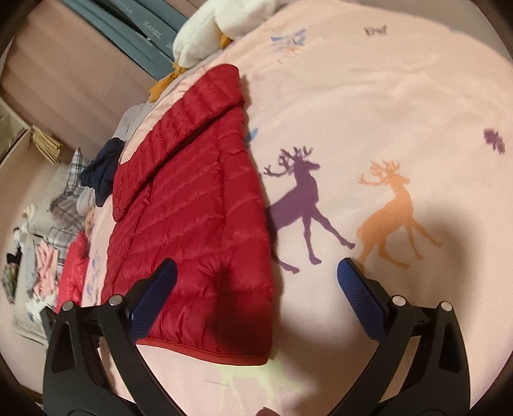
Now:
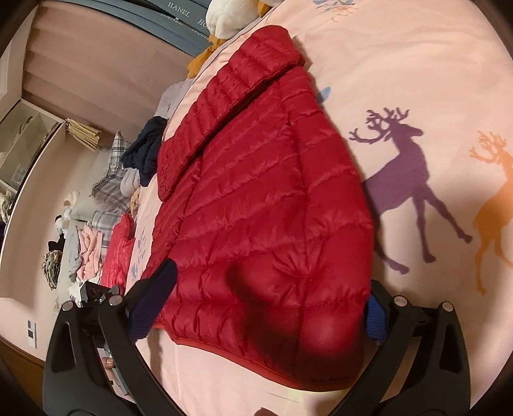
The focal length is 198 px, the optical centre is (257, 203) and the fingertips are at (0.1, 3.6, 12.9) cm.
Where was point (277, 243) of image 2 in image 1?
[201, 253]
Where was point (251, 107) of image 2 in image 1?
[194, 142]
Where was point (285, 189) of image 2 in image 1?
[210, 213]
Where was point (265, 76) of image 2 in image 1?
[209, 115]
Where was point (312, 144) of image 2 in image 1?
[232, 178]
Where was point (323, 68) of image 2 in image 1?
[258, 109]
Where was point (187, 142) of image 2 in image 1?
[140, 169]
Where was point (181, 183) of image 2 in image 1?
[133, 205]
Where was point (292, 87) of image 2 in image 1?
[227, 128]
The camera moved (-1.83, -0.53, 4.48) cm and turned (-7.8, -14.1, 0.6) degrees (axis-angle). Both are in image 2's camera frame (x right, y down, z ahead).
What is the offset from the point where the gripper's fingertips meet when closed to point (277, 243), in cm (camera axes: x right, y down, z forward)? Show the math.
In image 1: (201, 253)
Lens distortion: too large to triangulate
Estimated depth ≈ 11.3 cm
Right of the camera = (x - centre x) × depth / focal length = (277 - 257) × 11.3 / 198 = 1.1 cm
Down from the camera = (y - centre y) × depth / focal length = (243 - 203) × 11.3 / 198 = 2.3 cm
From the fingertips = (right, down, depth) - fingertips = (1.1, 2.3, 11.3) - (0.1, 3.6, 12.9) = (1.0, -1.3, -1.6) cm
Is that point where the fingertips would close? maybe
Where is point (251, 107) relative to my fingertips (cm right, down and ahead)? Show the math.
In image 1: (194, 142)
Lens distortion: small
With the camera's turn undone = (194, 142) rotated by (7.8, 14.1, -0.6) degrees = (242, 115)
Shift in x = 242 - 251 = -9 px, too small to triangulate
Estimated depth ≈ 22.7 cm
Right of the camera ≈ -0.7 cm
Down from the camera ≈ -12.1 cm
From the fingertips = (right, down, depth) - fingertips = (-0.7, -12.1, 22.7) - (0.1, 3.6, 12.9) = (-0.8, -15.7, 9.8) cm
Is that point where the fingertips would close? no
